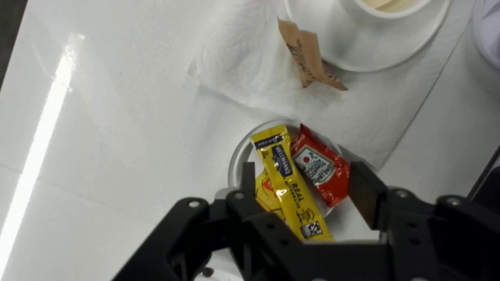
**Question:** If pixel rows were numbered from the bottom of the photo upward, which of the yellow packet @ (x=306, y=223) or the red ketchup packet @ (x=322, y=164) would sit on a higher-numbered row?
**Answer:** the red ketchup packet

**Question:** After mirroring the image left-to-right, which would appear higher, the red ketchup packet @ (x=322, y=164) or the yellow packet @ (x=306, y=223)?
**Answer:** the red ketchup packet

